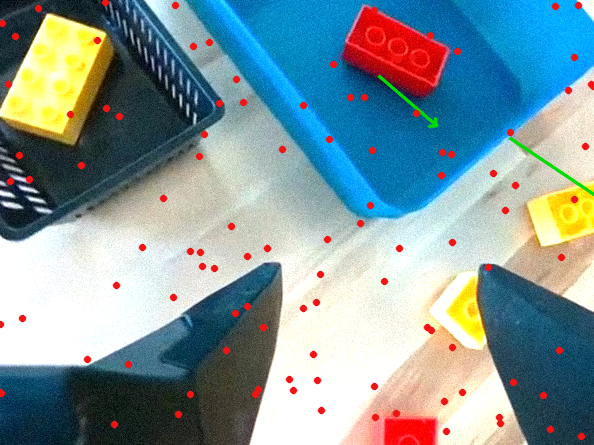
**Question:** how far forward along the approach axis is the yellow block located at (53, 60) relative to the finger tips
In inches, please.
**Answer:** The fingertips would come level with the yellow block located at (53, 60) after a forward move of 5.9 in.

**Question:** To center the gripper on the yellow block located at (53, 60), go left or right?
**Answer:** Horizontally, the yellow block located at (53, 60) is offset from the gripper to the left.

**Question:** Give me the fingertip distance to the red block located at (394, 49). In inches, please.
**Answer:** The red block located at (394, 49) lies roughly 8.6 in from the fingertips.

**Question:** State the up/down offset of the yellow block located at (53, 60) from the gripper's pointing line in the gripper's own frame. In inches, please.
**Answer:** To bring the jaws onto the yellow block located at (53, 60) vertically in the wrist view, the gripper should travel 2.1 in up.

